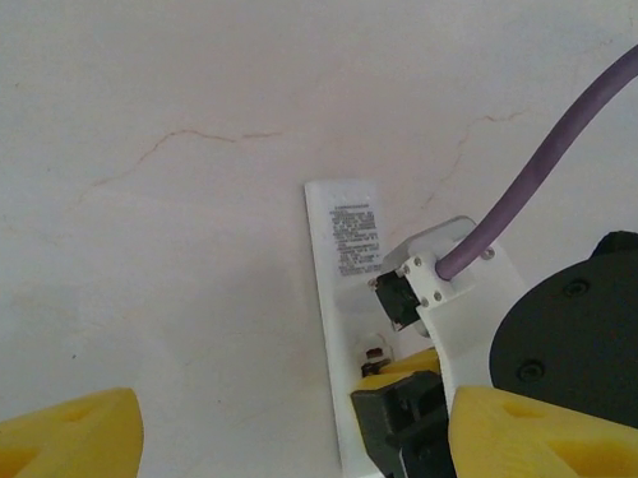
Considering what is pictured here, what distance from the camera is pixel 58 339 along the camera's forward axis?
239 millimetres

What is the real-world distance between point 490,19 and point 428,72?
0.095m

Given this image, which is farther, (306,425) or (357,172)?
(357,172)

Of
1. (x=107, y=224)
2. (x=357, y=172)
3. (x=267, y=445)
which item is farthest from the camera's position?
(x=357, y=172)

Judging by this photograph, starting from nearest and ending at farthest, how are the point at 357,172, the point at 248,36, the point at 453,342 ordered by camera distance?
the point at 453,342 → the point at 248,36 → the point at 357,172

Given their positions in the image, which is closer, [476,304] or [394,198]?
[476,304]

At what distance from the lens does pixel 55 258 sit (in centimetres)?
24.3

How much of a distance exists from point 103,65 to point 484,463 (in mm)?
267

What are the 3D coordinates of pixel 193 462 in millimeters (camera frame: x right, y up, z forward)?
(-67, -118, 264)

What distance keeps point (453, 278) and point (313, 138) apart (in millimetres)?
169

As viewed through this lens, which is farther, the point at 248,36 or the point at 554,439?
the point at 248,36

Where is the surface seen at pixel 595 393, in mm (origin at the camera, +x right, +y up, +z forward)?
(57, -32, 107)

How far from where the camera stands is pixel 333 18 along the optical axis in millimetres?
345

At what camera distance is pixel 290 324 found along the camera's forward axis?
0.986ft

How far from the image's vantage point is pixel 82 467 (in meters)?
0.069

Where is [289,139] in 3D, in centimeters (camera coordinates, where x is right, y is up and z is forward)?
(-1.9, 6.3, 31.6)

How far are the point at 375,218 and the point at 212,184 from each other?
106 mm

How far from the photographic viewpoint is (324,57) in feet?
1.107

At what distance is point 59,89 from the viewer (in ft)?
0.830

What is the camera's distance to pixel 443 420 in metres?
0.201

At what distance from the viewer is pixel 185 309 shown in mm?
271

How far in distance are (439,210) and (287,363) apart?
0.158 m

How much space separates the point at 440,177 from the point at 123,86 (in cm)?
22.7
